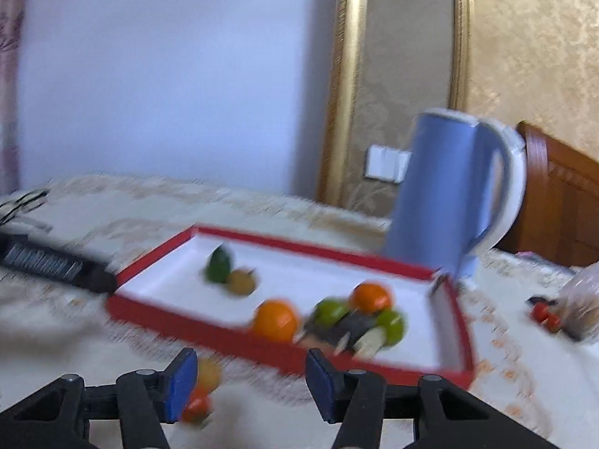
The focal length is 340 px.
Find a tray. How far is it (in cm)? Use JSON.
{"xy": [164, 293], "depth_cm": 34.0}
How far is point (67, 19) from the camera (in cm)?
89.0
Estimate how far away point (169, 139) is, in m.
1.05
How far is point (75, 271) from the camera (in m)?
0.15
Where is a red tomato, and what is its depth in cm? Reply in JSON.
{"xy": [539, 312], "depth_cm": 33.7}
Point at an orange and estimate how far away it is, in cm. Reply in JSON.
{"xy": [277, 320], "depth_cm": 25.0}
